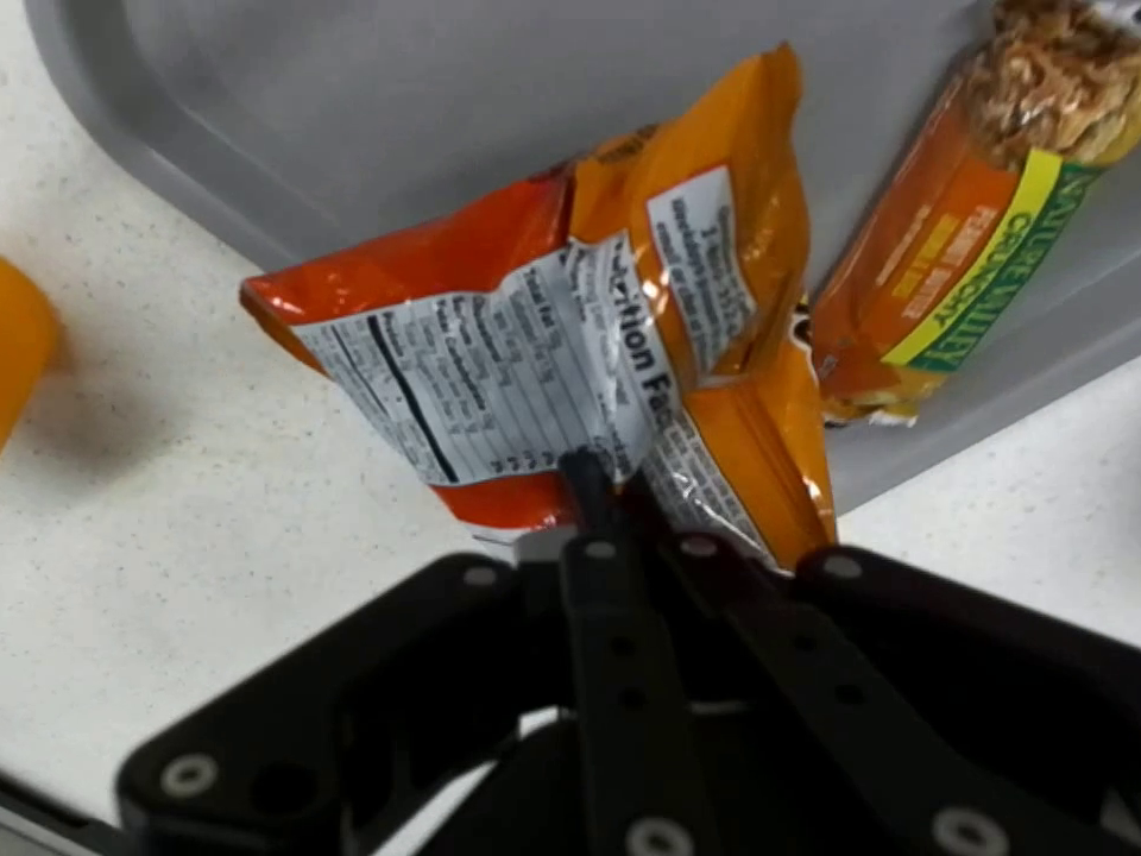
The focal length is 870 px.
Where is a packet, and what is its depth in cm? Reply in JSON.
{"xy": [1050, 102], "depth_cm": 20.2}
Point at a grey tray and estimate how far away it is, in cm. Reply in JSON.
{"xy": [316, 117], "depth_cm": 24.8}
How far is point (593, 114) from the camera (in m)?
0.239
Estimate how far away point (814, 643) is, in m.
0.095
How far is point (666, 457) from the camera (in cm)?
15.2
